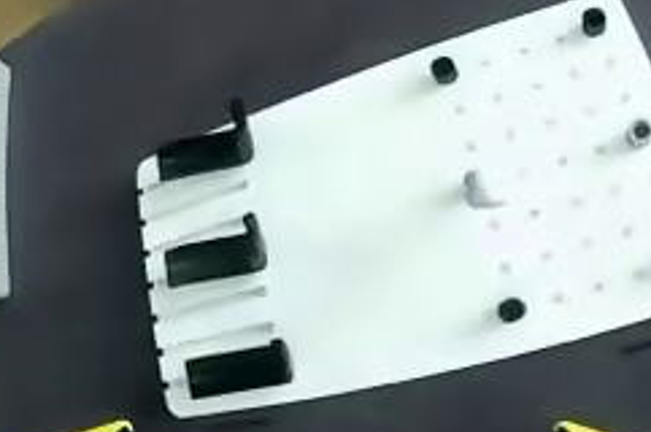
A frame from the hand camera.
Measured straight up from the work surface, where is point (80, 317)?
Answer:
It's 0mm up.
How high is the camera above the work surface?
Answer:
The camera is at 268mm.
